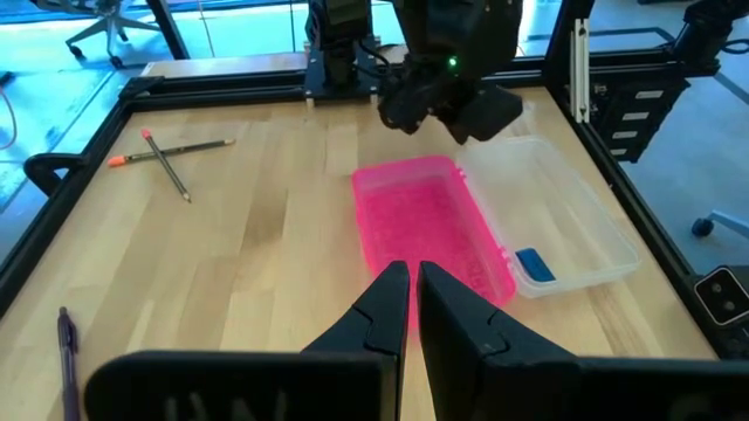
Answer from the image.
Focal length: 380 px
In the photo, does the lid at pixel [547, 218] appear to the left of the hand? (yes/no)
No
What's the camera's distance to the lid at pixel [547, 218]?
Approximately 46.2 cm
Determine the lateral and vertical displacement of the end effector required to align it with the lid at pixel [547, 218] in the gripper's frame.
Right: 19.6 cm and down: 10.7 cm
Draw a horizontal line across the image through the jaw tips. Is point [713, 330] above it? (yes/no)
No
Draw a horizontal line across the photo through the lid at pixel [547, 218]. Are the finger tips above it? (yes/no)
No
